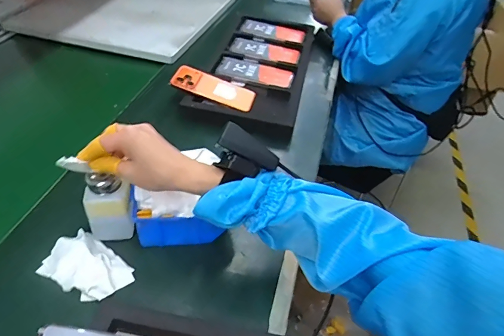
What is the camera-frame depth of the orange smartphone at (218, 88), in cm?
74.7
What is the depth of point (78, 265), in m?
0.453
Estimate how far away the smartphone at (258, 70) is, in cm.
82.7
